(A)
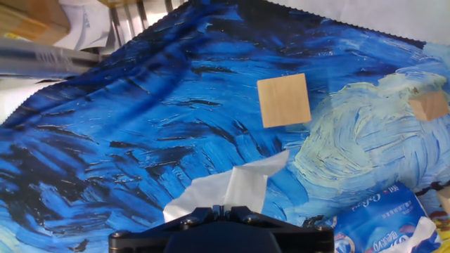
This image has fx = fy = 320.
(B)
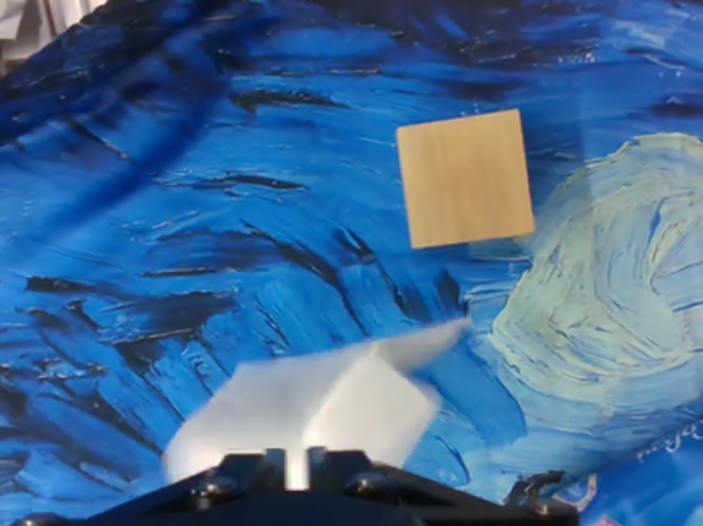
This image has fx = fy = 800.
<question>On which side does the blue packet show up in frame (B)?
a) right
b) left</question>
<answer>a) right</answer>
